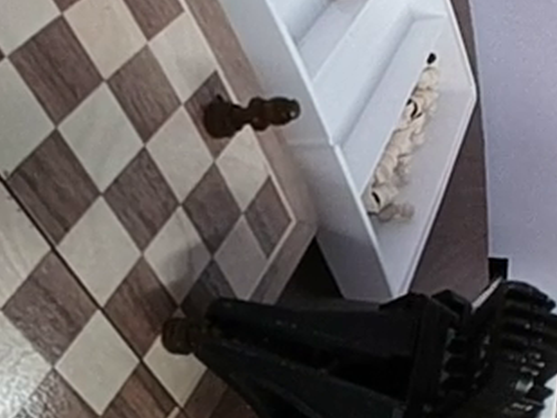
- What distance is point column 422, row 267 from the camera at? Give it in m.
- It's about 0.546 meters away.
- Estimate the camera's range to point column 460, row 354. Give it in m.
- About 0.229 meters from the camera.
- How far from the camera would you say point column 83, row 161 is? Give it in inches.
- It's about 8.2 inches away.
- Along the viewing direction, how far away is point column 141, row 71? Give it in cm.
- That's 23.3 centimeters.
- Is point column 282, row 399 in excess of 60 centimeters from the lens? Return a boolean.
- False
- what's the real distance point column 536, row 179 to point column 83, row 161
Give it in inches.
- That's roughly 26.9 inches.
